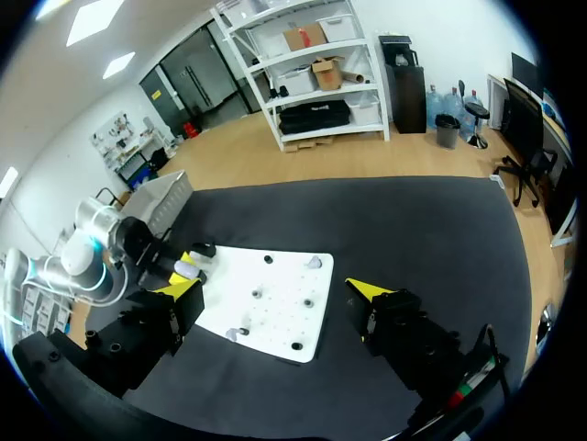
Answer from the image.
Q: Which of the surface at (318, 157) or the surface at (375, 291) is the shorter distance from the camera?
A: The surface at (375, 291) is the nearer one.
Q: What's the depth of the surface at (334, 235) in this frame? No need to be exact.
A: I'd say 0.3 meters.
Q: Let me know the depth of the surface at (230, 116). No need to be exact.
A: Around 3.7 meters.
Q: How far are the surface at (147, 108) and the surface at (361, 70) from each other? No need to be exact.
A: Approximately 4.7 meters.
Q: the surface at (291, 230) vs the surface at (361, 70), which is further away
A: I'd go with the surface at (361, 70).
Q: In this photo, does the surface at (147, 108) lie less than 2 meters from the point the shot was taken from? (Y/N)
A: N
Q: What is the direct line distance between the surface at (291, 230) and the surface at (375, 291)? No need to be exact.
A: Around 0.3 meters, point to point.
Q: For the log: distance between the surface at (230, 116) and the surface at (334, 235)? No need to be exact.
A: ~4.2 meters
